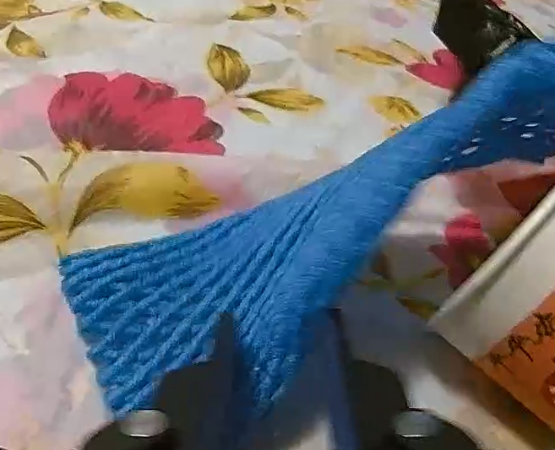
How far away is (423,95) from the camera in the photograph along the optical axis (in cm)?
26.0

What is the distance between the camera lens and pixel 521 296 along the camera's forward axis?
11.6 cm

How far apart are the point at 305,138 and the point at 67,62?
0.12 m

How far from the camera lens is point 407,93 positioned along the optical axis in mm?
259

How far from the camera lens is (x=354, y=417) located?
0.08m

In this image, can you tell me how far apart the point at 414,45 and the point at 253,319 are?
0.798 feet

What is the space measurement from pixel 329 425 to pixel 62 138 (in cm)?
14.9

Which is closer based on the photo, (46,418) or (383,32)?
(46,418)

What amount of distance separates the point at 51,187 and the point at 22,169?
0.01 m

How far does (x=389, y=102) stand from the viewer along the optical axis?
250 millimetres

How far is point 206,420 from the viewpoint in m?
0.08

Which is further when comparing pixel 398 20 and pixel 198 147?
pixel 398 20

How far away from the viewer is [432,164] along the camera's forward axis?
124mm

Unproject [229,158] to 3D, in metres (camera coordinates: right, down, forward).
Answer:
(-0.019, -0.026, 0.197)

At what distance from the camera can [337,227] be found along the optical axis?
12.3cm

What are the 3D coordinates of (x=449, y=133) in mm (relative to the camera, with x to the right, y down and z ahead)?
(44, -23, 125)

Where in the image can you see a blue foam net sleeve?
[288,246]

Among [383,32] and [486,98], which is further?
[383,32]
